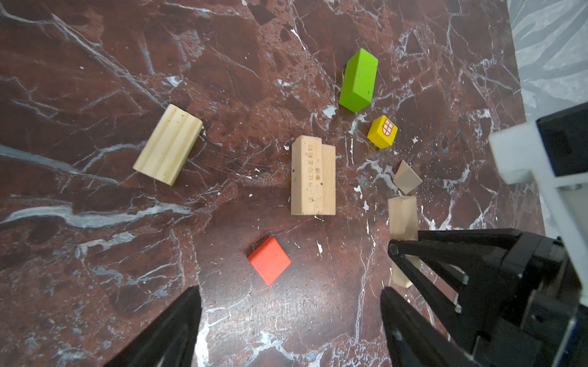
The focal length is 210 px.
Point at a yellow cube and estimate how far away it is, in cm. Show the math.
Pixel: (382, 130)
Endpoints: (372, 123), (393, 142)
Apparent size = sqrt((393 - 372)**2 + (142 - 123)**2) = 28 px
Real size ~ 3.6 cm
Depth = focal length * real size / apparent size = 210 * 3.6 / 28 = 27.0 cm
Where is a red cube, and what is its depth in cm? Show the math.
Pixel: (270, 261)
Endpoints: (259, 246), (280, 274)
Apparent size = sqrt((280 - 259)**2 + (274 - 246)**2) = 35 px
Real size ~ 3.2 cm
Depth = focal length * real size / apparent size = 210 * 3.2 / 35 = 19.2 cm
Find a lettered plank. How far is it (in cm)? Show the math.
Pixel: (160, 162)
Endpoints: (152, 177), (186, 112)
Apparent size = sqrt((186 - 152)**2 + (177 - 112)**2) = 73 px
Real size ~ 6.0 cm
Depth = focal length * real size / apparent size = 210 * 6.0 / 73 = 17.3 cm
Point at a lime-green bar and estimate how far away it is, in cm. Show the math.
Pixel: (354, 100)
Endpoints: (343, 77), (374, 83)
Apparent size = sqrt((374 - 343)**2 + (83 - 77)**2) = 32 px
Real size ~ 4.0 cm
Depth = focal length * real size / apparent size = 210 * 4.0 / 32 = 26.2 cm
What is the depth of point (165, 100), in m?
0.191
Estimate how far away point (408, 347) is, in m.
0.075
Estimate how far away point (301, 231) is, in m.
0.231
